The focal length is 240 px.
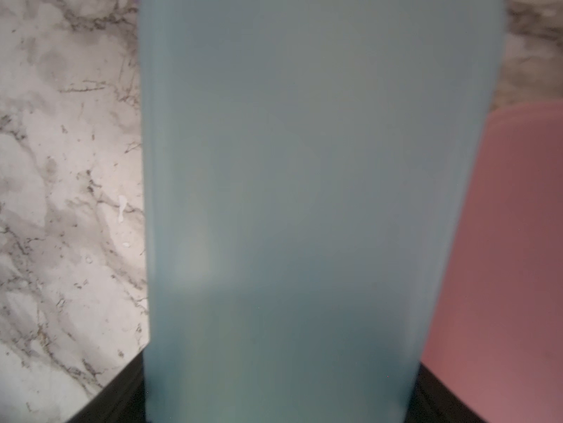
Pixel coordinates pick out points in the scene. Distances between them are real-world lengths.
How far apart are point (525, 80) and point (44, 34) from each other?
25.7 cm

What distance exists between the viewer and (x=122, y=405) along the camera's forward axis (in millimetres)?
60

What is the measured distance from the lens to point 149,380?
2.88 inches

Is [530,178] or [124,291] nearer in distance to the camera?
[530,178]

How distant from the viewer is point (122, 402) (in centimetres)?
6.1

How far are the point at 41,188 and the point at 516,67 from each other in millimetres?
262

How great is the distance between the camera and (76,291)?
150 millimetres

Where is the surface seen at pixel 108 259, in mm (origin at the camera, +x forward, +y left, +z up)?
(142, 110, -28)

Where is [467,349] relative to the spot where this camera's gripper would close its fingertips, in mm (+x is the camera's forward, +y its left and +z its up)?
(7, -77, -2)

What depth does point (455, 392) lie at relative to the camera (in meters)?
0.104

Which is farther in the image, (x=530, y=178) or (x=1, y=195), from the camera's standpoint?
(x=1, y=195)

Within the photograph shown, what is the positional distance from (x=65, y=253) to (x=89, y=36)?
0.426ft

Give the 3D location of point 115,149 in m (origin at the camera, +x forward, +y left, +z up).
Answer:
(0.136, 0.101, 0.035)

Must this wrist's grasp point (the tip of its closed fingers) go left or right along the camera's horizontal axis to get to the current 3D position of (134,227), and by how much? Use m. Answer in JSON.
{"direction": "left", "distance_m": 0.087}

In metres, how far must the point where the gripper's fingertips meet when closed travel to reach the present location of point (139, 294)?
0.096

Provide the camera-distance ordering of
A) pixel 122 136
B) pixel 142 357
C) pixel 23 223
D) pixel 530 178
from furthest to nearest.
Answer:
pixel 23 223, pixel 122 136, pixel 530 178, pixel 142 357

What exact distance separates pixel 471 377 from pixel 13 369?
29.8cm

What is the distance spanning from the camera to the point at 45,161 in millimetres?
149

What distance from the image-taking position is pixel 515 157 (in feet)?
0.311

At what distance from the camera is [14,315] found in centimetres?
16.6

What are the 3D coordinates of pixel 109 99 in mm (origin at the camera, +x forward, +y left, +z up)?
(134, 103, 63)

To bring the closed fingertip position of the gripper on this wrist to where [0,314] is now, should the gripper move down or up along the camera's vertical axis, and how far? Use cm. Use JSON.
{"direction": "down", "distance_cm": 2.4}

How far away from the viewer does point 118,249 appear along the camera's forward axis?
140mm

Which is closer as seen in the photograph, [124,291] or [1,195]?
[124,291]

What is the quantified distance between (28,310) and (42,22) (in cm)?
18.6

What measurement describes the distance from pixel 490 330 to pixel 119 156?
199mm

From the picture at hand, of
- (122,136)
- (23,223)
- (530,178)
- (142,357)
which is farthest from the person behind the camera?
(23,223)
